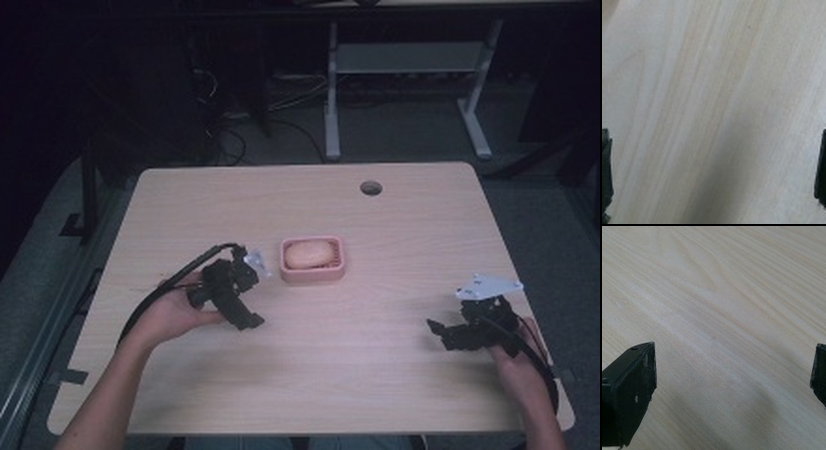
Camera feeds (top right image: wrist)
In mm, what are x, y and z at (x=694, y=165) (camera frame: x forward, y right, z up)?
(150, -9, -25)

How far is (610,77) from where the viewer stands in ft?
0.50

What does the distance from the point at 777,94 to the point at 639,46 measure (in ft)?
0.23

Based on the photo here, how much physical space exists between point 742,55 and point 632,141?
66 millimetres

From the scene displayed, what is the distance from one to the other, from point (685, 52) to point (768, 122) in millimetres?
51

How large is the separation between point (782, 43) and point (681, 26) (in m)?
0.05

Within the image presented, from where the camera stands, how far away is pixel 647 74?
0.15 meters

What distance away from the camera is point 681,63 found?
0.15 m

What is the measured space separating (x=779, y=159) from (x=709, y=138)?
0.111 ft

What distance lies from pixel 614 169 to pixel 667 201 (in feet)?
0.10

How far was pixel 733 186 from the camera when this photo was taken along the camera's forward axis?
150 millimetres

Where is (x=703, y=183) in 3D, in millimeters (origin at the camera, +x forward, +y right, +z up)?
(150, -5, -33)

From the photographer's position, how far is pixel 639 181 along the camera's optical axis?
0.15 m

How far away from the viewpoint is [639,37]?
0.510 ft

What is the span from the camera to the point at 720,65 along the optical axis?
0.511 ft

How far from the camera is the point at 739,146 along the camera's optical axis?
0.15 meters

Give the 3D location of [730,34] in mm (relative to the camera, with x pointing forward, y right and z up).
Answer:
(158, 7, 37)

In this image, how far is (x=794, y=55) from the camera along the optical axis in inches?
6.22
